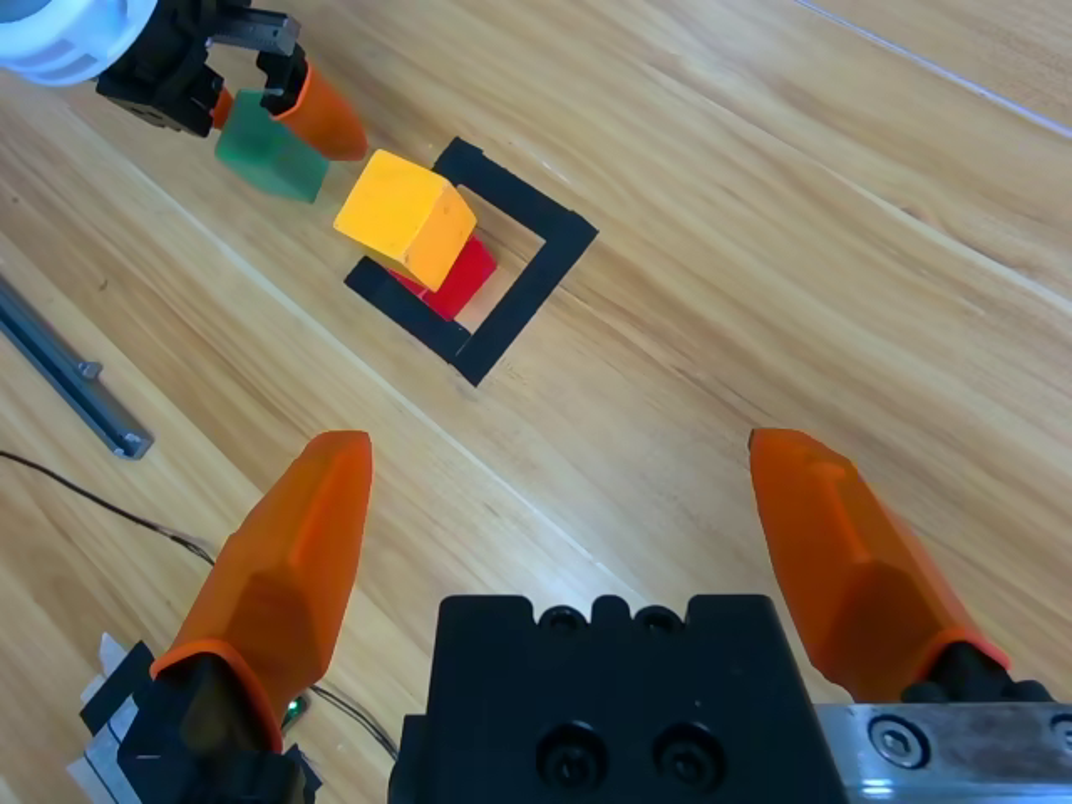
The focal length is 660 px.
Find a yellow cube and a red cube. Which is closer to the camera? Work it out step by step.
Yellow cube: pixel (402, 218), depth: about 27.3 cm
Red cube: pixel (456, 277), depth: about 32.2 cm
Compare the depths: 27.3 < 32.2
Closer: yellow cube
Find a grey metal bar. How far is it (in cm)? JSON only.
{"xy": [67, 377], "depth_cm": 38.5}
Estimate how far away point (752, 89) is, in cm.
33.0
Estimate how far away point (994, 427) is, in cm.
28.2
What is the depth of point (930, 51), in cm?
31.1
